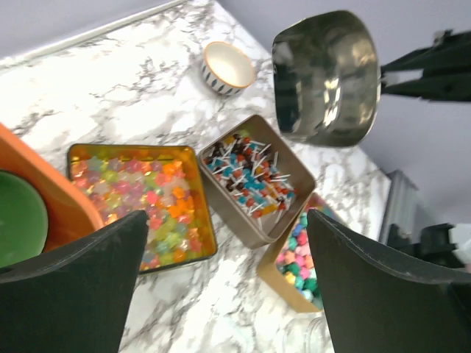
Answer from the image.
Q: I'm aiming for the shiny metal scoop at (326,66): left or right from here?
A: right
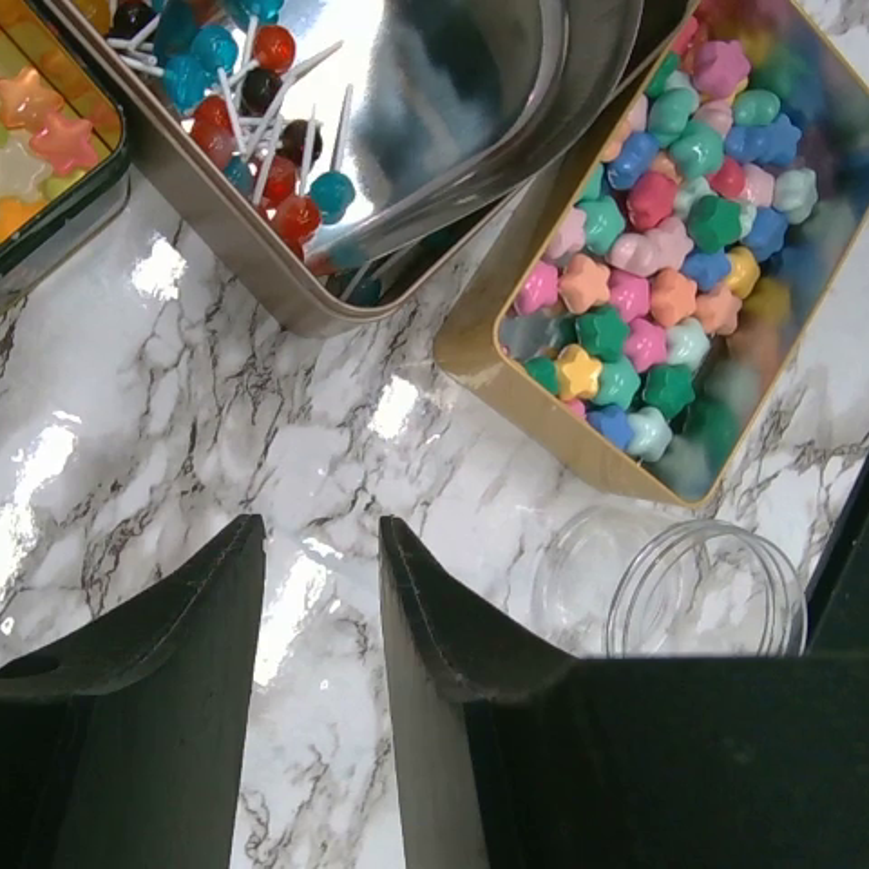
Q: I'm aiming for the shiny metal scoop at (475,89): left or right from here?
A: right
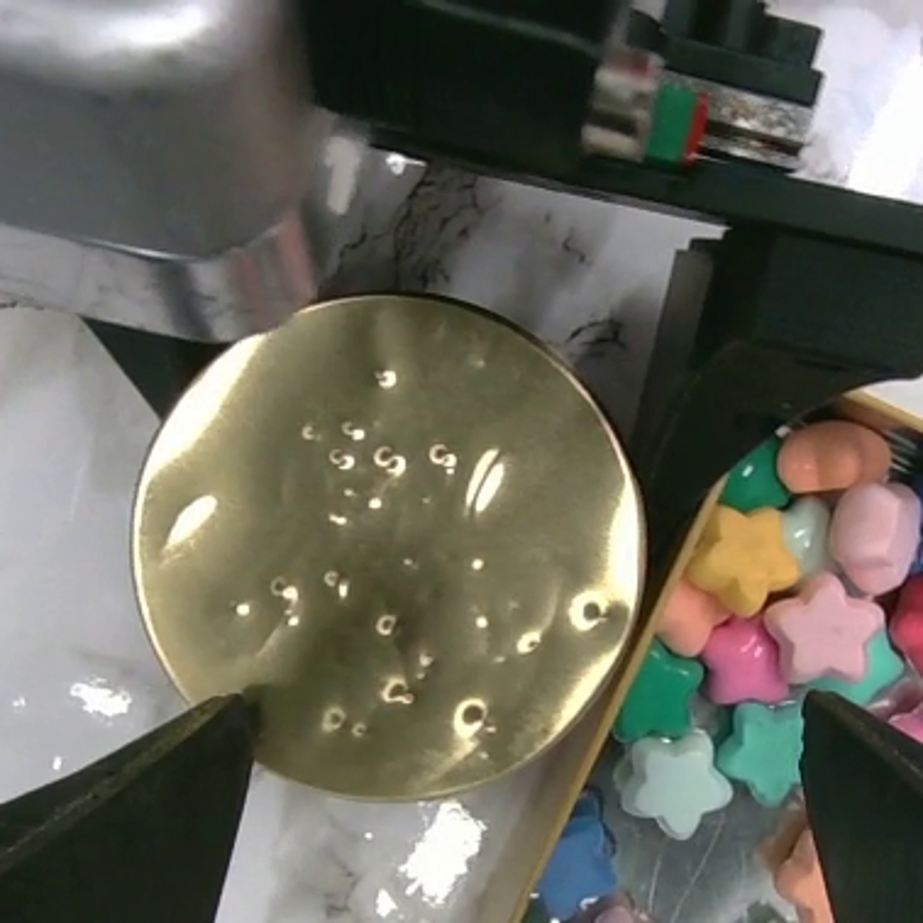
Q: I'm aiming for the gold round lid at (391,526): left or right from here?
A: left
